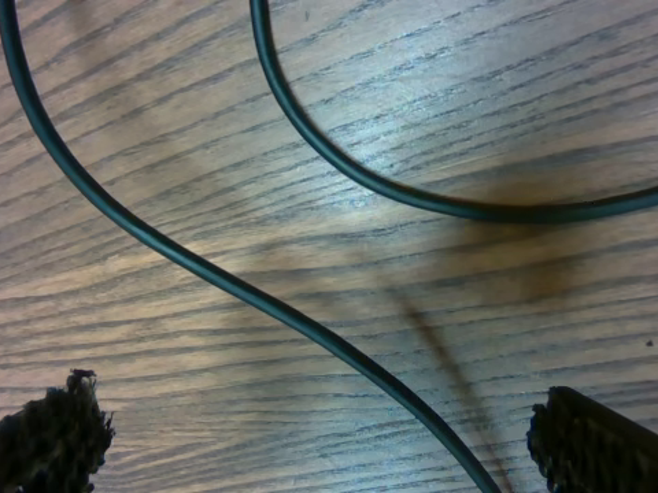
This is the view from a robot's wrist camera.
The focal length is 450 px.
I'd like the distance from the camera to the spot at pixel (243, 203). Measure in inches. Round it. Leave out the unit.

5

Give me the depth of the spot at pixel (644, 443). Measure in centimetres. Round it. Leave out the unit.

7

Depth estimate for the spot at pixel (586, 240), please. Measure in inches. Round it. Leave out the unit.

5

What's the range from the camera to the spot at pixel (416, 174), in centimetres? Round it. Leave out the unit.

13

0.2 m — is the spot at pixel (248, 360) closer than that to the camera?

yep

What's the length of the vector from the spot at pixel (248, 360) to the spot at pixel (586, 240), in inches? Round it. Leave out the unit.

4

